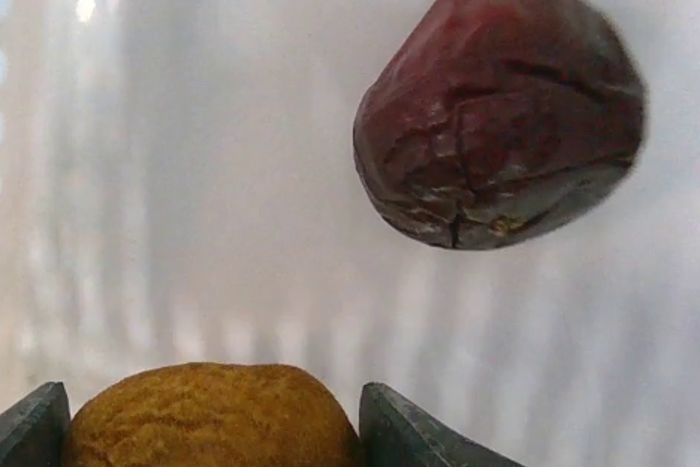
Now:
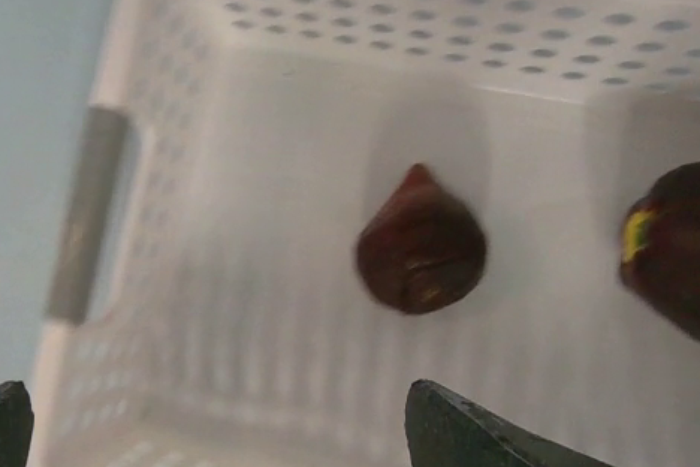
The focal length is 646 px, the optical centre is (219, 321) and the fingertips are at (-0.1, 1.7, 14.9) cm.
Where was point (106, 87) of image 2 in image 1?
out of view
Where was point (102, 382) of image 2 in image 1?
out of view
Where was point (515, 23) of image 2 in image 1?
out of view
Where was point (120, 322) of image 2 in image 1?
out of view
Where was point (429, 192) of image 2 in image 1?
out of view
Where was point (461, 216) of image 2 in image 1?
[601, 54]
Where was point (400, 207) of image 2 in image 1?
[458, 35]
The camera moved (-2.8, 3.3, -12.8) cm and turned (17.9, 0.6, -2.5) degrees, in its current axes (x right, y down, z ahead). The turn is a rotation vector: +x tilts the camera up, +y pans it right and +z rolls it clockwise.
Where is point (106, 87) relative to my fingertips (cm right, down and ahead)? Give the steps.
Match in image 1: out of view, so can't triangulate
Depth by eye ≈ 23.0 cm
Right of the camera = (x - centre x) * depth / focal length = (106 - 219) * 23.0 / 646 = -4.0 cm
Down from the camera = (y - centre y) * depth / focal length = (87 - 321) * 23.0 / 646 = -8.3 cm
Offset = (right, down, depth) - fingertips = (-4.0, -8.3, 23.0) - (-0.1, 1.7, 14.9) = (-3.9, -10.0, 8.1) cm
Would closing now pinch that exact spot? no
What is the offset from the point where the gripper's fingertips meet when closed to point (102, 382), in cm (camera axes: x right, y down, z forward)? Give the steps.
Match in image 1: out of view, so can't triangulate
Depth by eye ≈ 27.3 cm
Right of the camera = (x - centre x) * depth / focal length = (102 - 219) * 27.3 / 646 = -4.9 cm
Down from the camera = (y - centre y) * depth / focal length = (382 - 321) * 27.3 / 646 = 2.6 cm
Offset = (right, down, depth) - fingertips = (-4.9, 2.6, 27.3) - (-0.1, 1.7, 14.9) = (-4.8, 0.9, 12.4) cm
Would closing now pinch that exact spot? no
